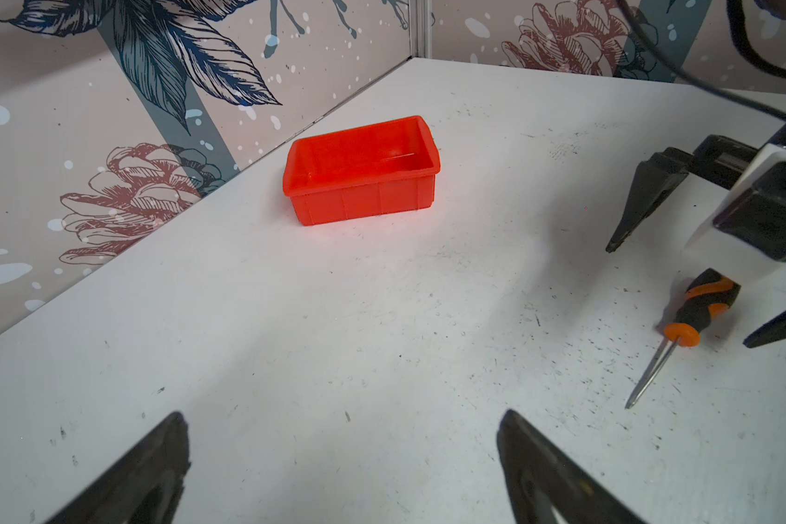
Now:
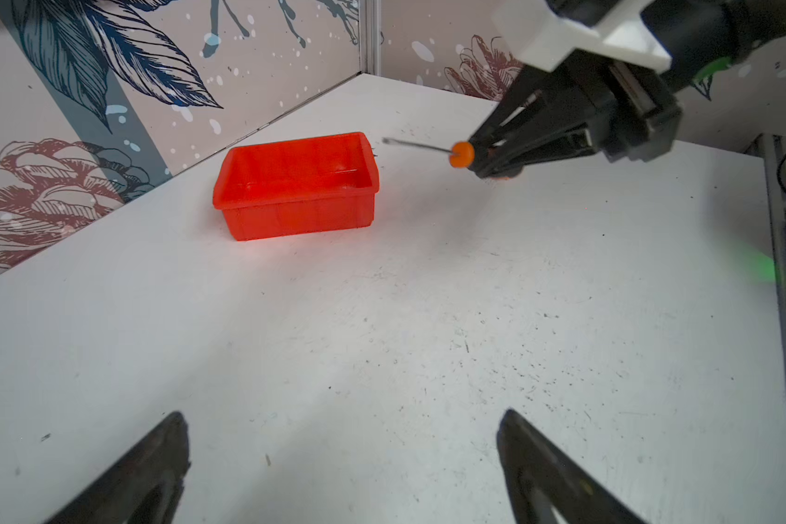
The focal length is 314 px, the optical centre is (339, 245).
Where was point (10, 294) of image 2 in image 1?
[120, 276]
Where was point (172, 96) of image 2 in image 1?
[238, 97]
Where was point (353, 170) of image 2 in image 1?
[412, 153]
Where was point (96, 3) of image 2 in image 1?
[176, 19]
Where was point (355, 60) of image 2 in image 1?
[405, 45]
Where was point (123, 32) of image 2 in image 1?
[198, 42]
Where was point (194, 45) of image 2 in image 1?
[256, 48]
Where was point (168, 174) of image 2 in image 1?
[236, 169]
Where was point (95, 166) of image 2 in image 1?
[178, 165]
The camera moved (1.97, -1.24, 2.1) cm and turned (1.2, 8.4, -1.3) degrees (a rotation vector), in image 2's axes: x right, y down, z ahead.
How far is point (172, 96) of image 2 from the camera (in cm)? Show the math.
Match in image 1: (238, 97)
Lens distortion: small, but non-square pixels can throw off triangulation
Depth by eye ≈ 52.2 cm
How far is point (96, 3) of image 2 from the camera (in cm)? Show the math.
Match in image 1: (176, 19)
Lens distortion: small, but non-square pixels can throw off triangulation
Depth by eye ≈ 41.4 cm
